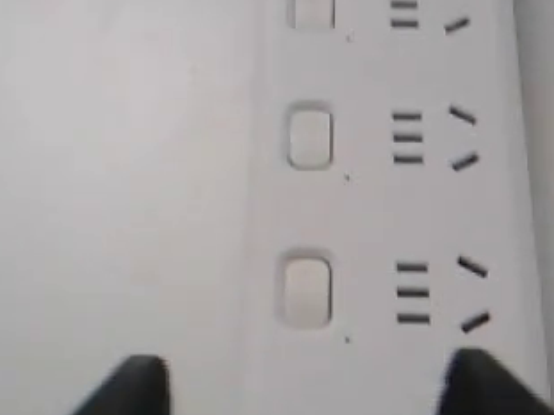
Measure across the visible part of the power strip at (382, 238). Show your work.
True span: about 6.5 cm
Opposite edges: (249, 232), (532, 245)
Span in pixels = sqrt((532 - 249)^2 + (245 - 232)^2) = 283 px
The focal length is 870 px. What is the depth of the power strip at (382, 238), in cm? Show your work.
Depth = focal length * true span / span in pixels = 870 * 6.5 / 283 = 20.0 cm
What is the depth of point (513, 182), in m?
0.208
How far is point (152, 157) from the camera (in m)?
0.249
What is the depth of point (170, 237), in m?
0.238
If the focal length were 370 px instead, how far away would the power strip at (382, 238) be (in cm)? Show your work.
Depth = focal length * true span / span in pixels = 370 * 6.5 / 283 = 8.5 cm
